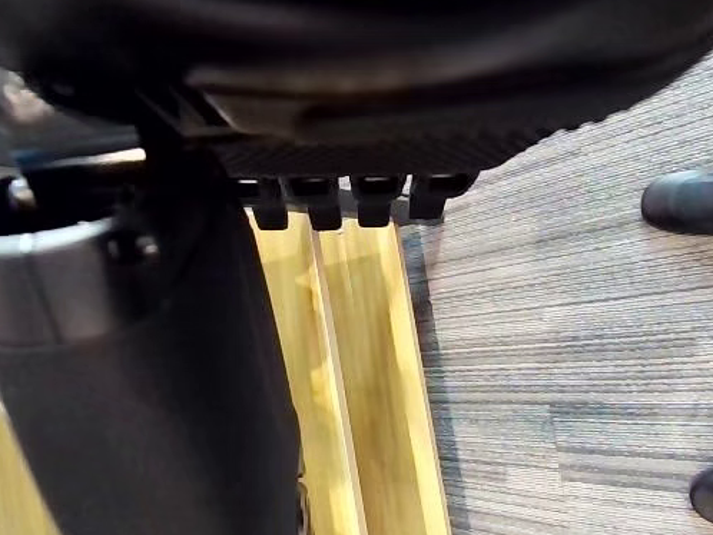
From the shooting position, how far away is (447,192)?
0.110m

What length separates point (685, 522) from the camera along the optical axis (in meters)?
0.505

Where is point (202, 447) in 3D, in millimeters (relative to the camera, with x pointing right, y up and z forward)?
(-19, -22, 51)

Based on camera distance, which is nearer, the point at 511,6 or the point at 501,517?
the point at 511,6

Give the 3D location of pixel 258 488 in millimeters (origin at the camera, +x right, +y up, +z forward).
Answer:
(-14, -32, 60)

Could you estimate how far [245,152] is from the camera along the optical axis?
63 millimetres

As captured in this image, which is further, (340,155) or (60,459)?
(340,155)

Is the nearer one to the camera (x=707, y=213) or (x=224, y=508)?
(x=224, y=508)

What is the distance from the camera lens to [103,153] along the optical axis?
0.048 meters

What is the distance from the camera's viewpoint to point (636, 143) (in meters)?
0.533

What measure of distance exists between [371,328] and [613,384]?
11.91 inches

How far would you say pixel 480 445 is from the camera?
25.08 inches

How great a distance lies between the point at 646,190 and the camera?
20.51 inches

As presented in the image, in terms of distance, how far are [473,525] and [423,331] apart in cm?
29.5

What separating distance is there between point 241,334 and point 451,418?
26.05 inches

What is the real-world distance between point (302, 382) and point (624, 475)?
16.36 inches

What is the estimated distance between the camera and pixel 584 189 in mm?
562

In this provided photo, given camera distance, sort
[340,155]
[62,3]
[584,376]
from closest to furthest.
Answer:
[62,3] < [340,155] < [584,376]

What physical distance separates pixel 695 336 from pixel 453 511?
406 mm

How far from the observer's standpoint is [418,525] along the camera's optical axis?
57.3 cm

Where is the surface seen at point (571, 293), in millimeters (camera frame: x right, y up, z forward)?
(274, -35, 571)

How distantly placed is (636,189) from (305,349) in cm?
42.8

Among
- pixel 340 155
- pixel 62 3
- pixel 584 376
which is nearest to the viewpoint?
pixel 62 3
